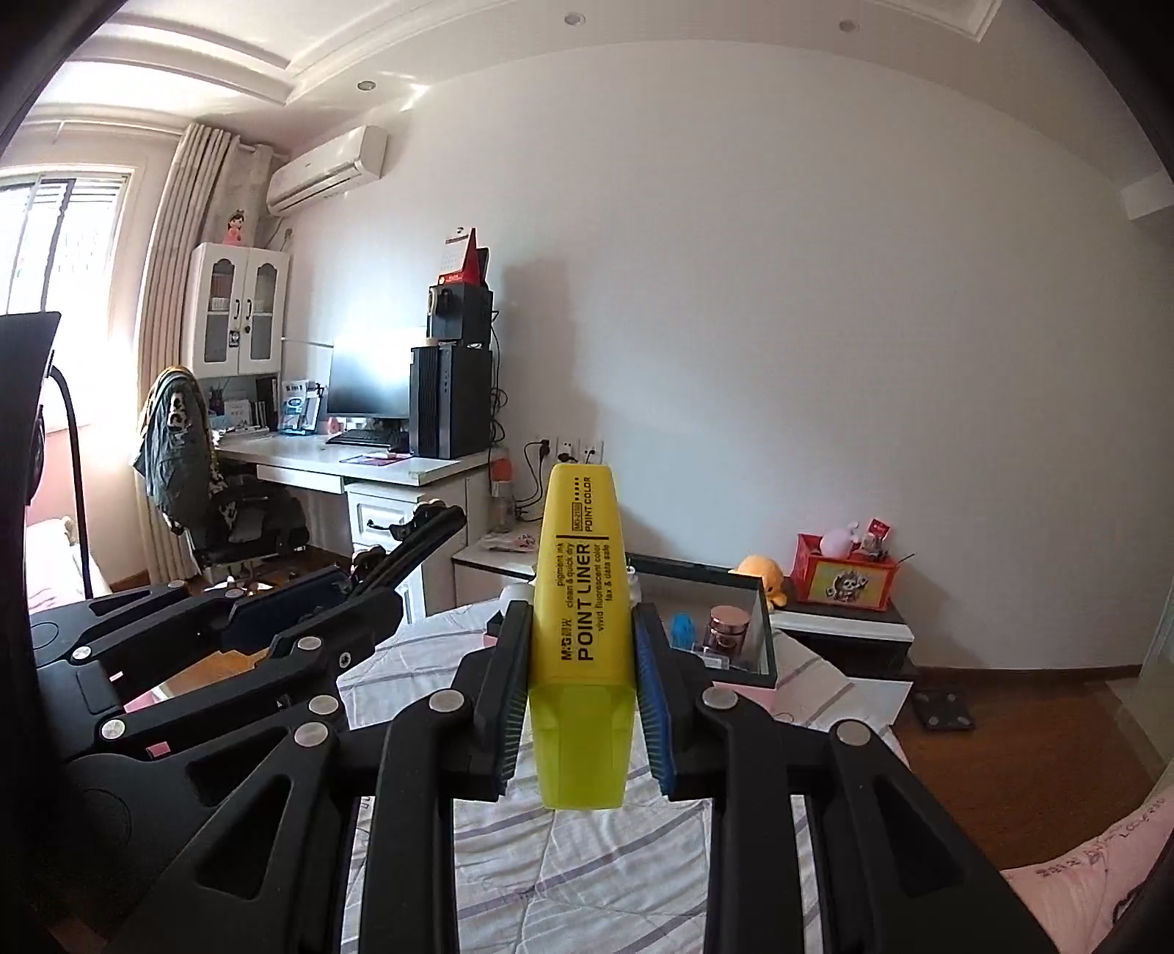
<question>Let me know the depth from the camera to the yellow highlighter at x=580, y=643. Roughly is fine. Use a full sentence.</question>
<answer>Relative to the camera, the yellow highlighter at x=580, y=643 sits at a depth of 11 cm.</answer>
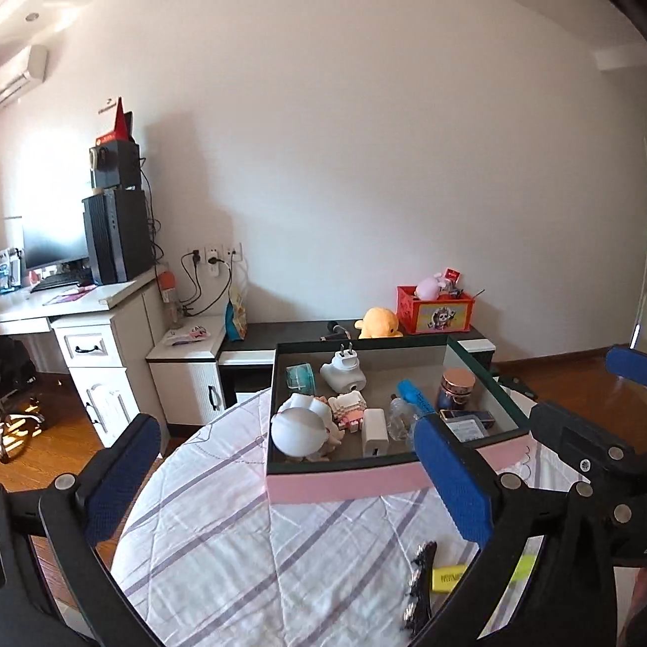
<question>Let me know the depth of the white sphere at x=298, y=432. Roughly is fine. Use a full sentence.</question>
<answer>Relative to the camera, the white sphere at x=298, y=432 sits at a depth of 25 cm.</answer>
